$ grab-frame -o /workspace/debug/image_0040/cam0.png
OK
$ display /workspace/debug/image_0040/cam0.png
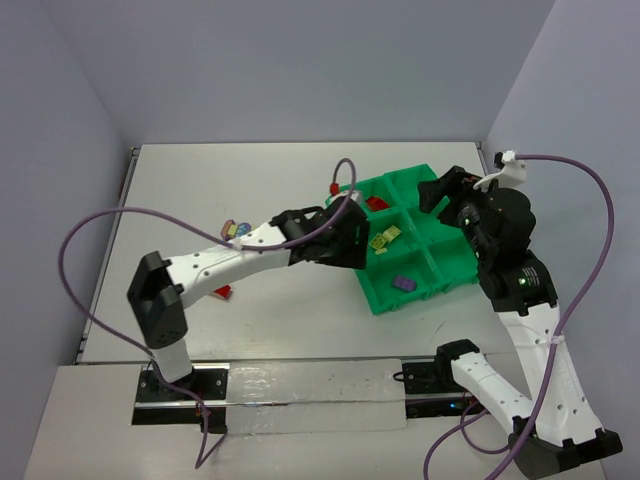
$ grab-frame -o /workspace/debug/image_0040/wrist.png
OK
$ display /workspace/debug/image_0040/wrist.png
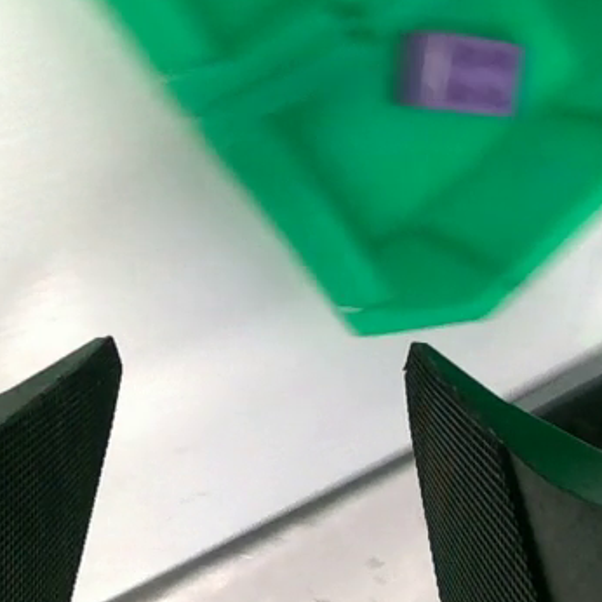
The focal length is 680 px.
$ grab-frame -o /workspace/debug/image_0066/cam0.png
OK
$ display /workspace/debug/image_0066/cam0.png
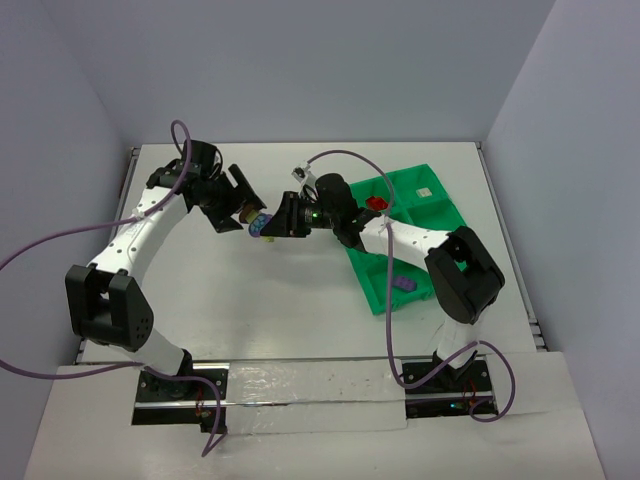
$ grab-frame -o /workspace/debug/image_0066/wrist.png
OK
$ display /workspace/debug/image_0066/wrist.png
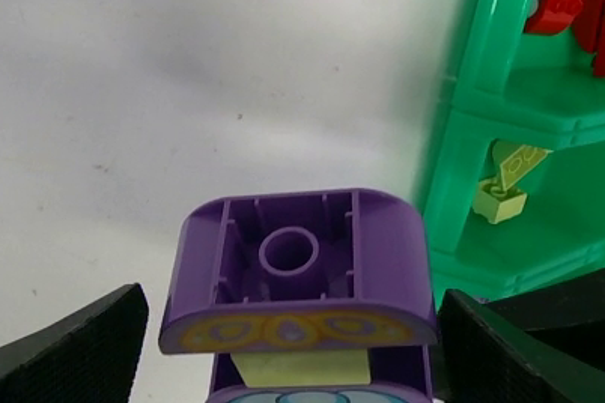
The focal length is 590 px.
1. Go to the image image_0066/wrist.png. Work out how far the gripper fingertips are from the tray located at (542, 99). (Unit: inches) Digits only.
11.4
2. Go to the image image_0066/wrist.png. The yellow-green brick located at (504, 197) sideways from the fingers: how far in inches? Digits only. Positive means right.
5.9
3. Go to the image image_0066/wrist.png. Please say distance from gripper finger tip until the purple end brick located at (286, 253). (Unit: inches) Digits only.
0.9
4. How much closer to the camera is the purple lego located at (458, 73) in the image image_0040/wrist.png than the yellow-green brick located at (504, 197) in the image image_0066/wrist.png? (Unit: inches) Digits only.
6.5
